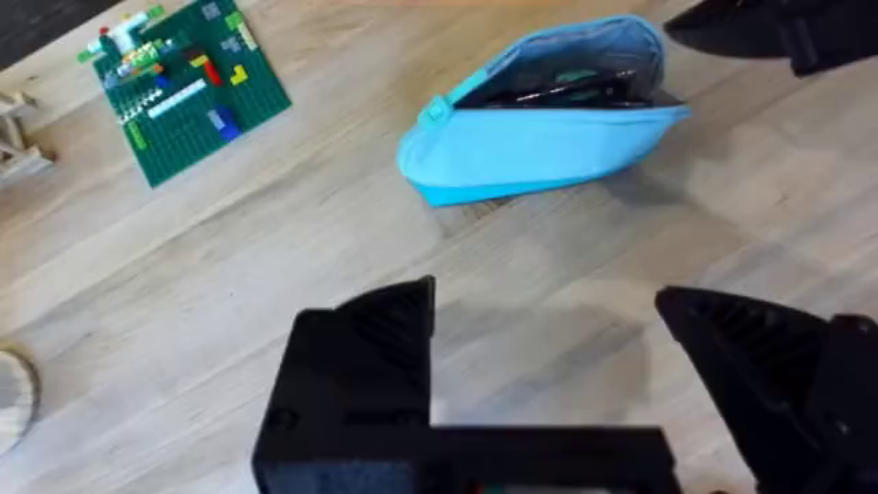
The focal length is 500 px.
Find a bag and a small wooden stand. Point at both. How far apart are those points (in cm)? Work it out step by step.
Bag: at (553, 118), depth ≈ 36.2 cm
Small wooden stand: at (22, 159), depth ≈ 49.6 cm
Gap in the image plane ≈ 49.5 cm
Depth gap = 49.6 − 36.2 = 13.4 cm
Straight-line distance = √(gap in the image plane² + depth gap²) = √(49.5² + 13.4²) = 51.3 cm
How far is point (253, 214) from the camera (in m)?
0.478
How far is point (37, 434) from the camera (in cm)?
46.3
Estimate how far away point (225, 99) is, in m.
0.497
